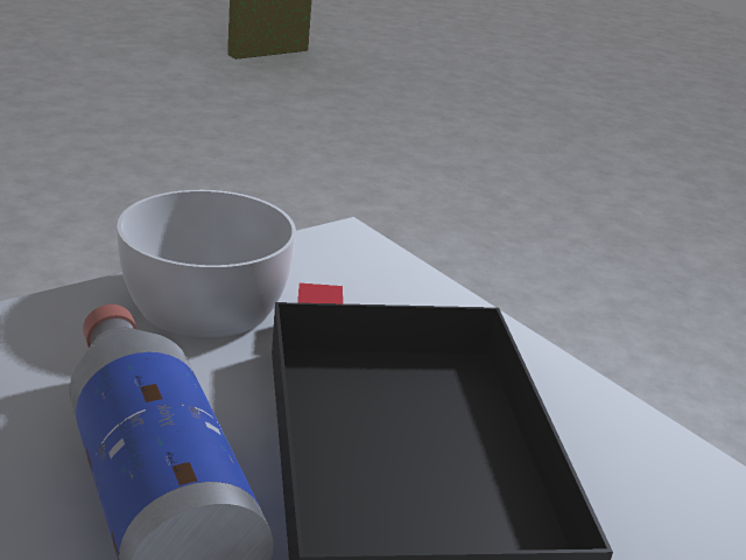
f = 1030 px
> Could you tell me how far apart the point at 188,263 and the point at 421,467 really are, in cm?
26.3
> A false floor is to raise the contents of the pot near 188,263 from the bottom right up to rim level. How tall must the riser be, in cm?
5.7
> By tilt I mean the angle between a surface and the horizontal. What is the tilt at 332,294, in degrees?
0
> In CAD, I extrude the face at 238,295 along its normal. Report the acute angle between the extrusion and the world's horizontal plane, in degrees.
7
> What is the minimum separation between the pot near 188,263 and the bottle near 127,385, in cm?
3.6
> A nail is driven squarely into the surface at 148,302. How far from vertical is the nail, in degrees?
74
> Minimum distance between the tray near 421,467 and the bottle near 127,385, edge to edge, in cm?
1.1
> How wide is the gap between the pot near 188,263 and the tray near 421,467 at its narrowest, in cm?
1.7
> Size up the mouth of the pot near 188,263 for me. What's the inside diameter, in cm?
11.3
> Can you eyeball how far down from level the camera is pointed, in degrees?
28
